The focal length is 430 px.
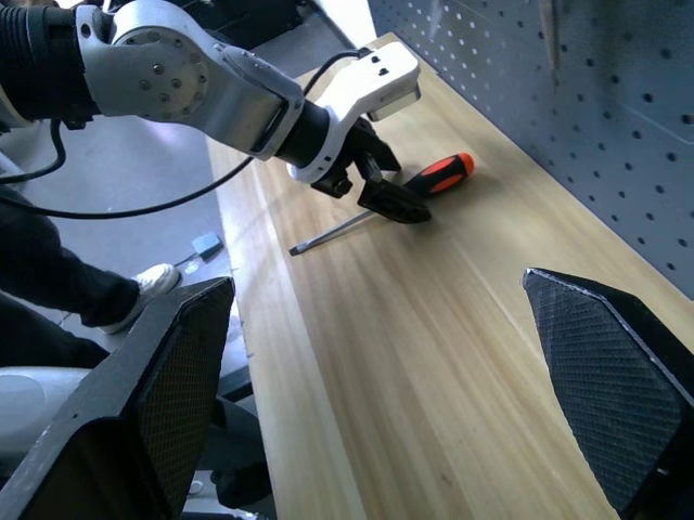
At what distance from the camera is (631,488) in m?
0.067

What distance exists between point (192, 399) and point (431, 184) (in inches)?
12.94

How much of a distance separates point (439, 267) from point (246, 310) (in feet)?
0.561

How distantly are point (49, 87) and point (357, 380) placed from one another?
0.259 m

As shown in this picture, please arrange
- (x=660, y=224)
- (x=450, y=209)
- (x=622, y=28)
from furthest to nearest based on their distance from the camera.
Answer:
(x=450, y=209), (x=660, y=224), (x=622, y=28)

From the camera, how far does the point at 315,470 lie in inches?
10.90

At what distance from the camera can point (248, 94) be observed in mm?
269

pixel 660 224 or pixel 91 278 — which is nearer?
pixel 660 224

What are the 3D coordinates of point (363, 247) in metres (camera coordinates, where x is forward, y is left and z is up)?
(0.376, -0.018, 0.011)

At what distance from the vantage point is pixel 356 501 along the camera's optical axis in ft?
0.844

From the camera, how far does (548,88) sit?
30.3 cm

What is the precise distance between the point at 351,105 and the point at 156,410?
28.3cm

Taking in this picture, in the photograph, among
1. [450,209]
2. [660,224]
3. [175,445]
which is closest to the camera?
[175,445]

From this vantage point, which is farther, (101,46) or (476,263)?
(476,263)

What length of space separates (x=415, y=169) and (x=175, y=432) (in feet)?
1.235

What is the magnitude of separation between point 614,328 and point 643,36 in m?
0.209

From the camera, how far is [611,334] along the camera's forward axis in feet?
0.234

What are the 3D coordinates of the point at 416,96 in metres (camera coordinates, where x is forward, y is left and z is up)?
(0.330, -0.057, 0.126)

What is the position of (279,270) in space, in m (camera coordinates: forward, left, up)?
(0.393, 0.058, -0.010)

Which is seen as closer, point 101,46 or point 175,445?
point 175,445

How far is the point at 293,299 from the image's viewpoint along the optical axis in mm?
367

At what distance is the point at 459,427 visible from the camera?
26.3 cm

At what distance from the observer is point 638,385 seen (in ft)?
0.215
